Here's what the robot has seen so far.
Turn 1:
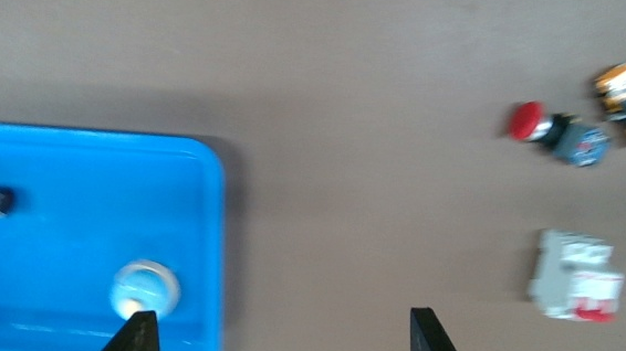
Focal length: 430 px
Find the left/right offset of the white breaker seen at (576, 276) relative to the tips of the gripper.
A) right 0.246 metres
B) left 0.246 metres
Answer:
A
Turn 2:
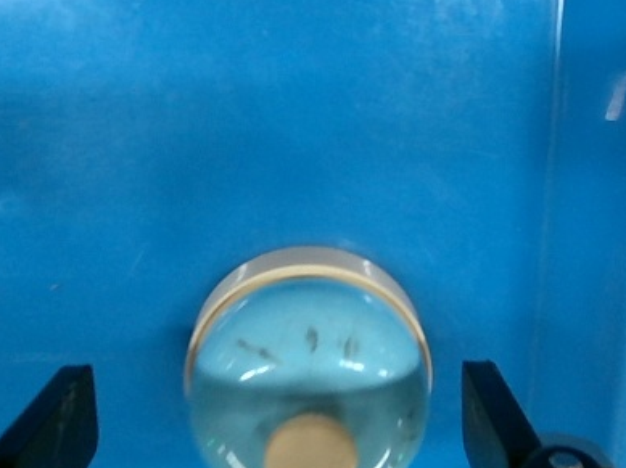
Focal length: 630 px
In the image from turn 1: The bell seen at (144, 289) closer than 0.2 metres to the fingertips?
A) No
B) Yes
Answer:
A
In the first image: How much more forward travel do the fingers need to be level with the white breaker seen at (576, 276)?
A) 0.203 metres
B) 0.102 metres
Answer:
A
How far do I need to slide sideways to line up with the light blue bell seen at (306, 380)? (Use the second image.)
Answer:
Right 0.008 metres.
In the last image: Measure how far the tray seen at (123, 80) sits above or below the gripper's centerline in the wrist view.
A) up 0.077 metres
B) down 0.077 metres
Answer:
A
